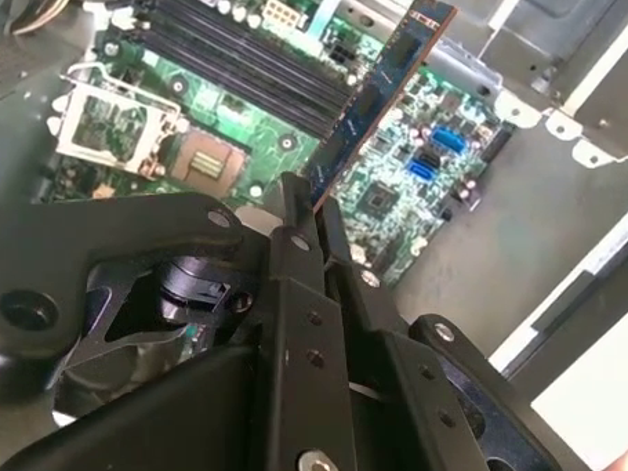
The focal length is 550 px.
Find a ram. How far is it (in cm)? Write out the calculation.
Location: (376, 102)
Edge pixels: (312, 186), (438, 1)
Apparent size = sqrt((438 - 312)**2 + (186 - 1)**2) = 224 px
Real size ~ 5.8 cm
Depth = focal length * real size / apparent size = 550 * 5.8 / 224 = 14.2 cm
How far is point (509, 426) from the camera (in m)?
0.096
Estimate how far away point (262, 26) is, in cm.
30.9
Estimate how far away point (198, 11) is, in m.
0.304
